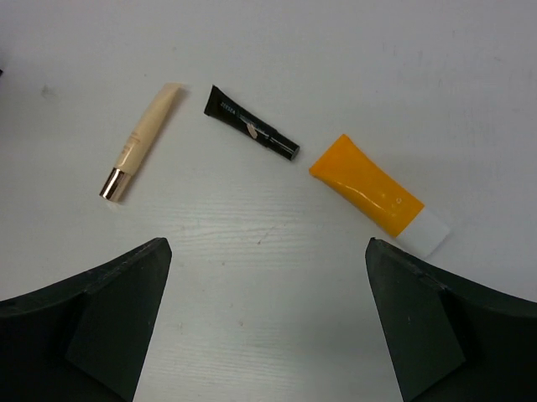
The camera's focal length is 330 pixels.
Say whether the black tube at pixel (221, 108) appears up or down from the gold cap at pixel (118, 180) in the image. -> up
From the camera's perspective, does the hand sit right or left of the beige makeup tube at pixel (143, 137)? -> right
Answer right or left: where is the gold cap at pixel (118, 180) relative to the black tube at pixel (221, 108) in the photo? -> left
